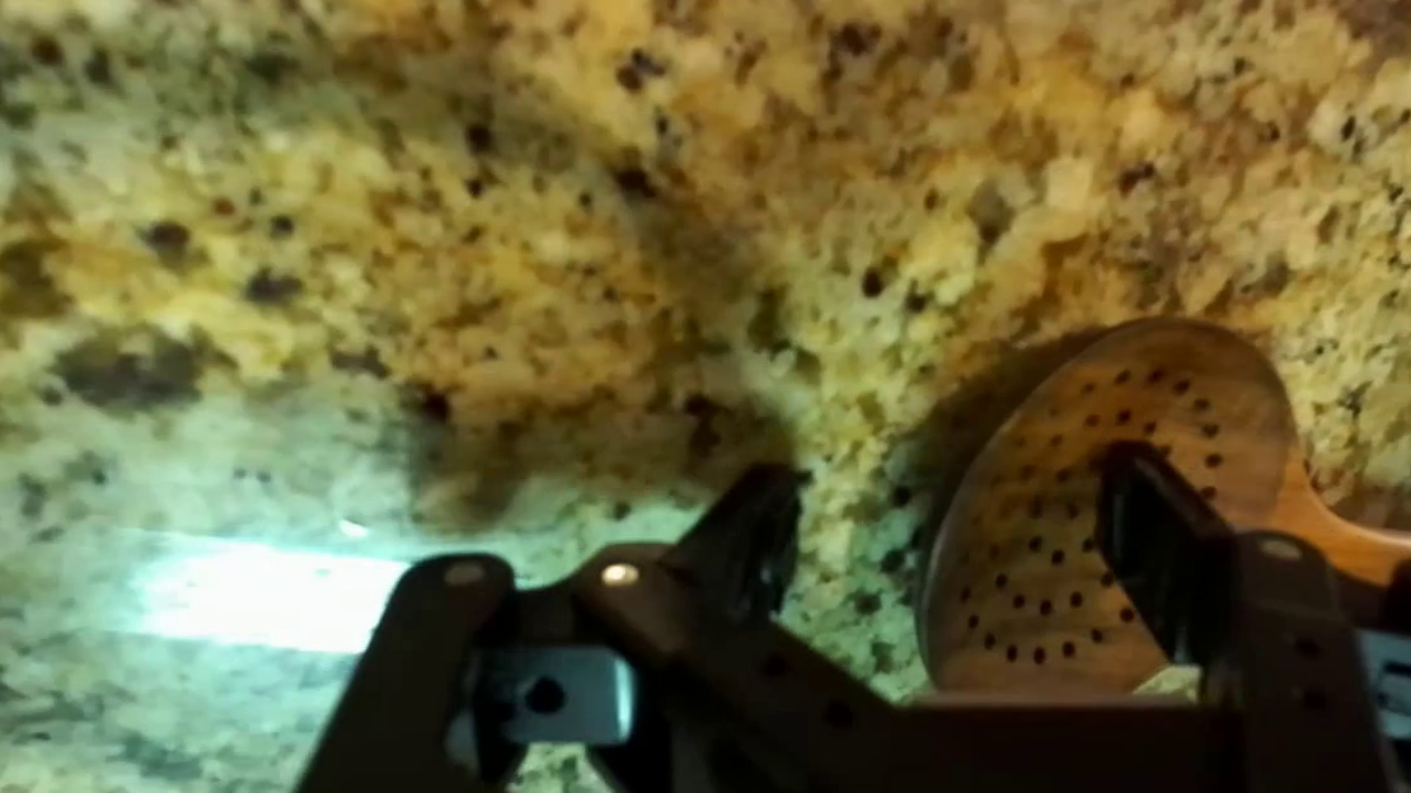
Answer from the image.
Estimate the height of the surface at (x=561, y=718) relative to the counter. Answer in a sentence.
It's 4.2 centimeters up.
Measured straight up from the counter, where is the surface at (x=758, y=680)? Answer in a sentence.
It's 6.2 centimeters up.
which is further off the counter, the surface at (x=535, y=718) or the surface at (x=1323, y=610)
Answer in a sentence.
It's the surface at (x=1323, y=610).
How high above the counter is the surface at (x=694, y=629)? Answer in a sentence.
It's 5.1 centimeters up.
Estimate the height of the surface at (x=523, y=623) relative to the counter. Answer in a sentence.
Its height is 3.5 centimeters.
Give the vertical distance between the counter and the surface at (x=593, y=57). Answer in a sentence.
It's 0.0 centimeters up.
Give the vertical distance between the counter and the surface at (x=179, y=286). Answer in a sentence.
It's 0.0 centimeters up.
